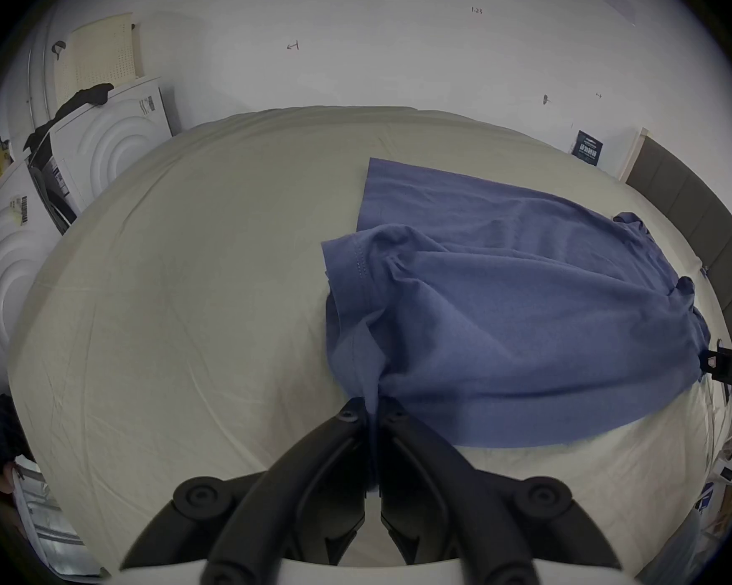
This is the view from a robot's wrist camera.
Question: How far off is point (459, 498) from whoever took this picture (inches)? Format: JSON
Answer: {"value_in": 1.6}

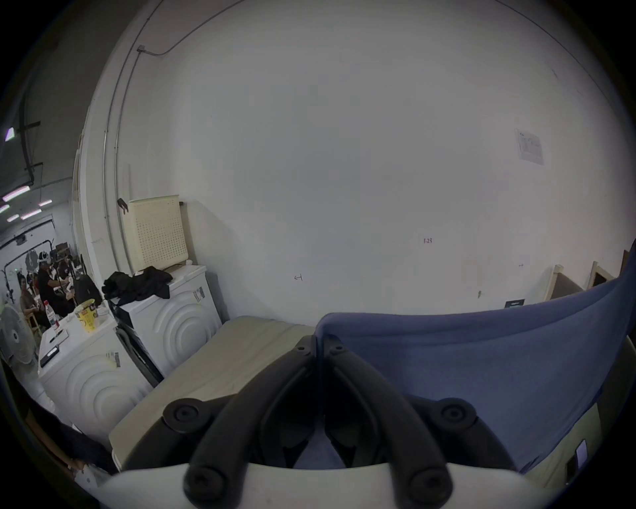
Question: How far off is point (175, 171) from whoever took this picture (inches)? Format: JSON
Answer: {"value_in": 41.3}

